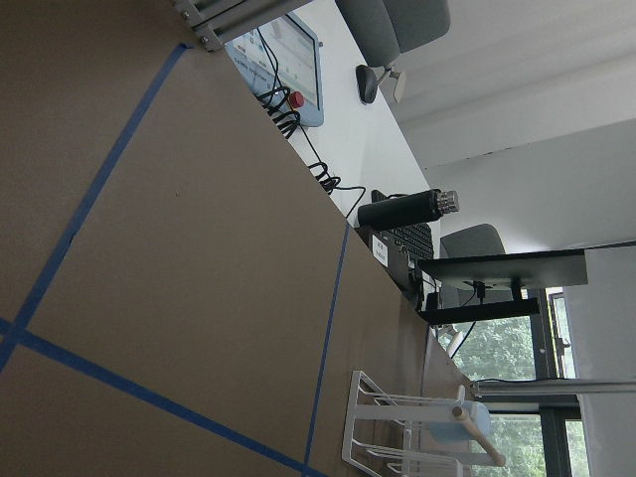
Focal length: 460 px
Which has the lower depth value, the surface at <259, 314> or the surface at <509, 30>? Format: JSON -> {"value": "surface at <259, 314>"}
what is distance of the surface at <520, 172> to the camera
(in m) Format: JSON -> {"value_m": 2.29}
How much is the distance from the surface at <509, 30> to the surface at <579, 181> (m)? Format: JSON -> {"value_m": 0.88}
Say how far the surface at <290, 317> is from the surface at <362, 63>. (in m) Format: JSON -> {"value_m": 0.92}
Need the closer of the surface at <102, 113> and the surface at <579, 181> to the camera. Format: JSON -> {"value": "surface at <102, 113>"}
Tell me the distance between the surface at <259, 314> and the surface at <520, 172>. (in m) Format: JSON -> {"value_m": 2.09}
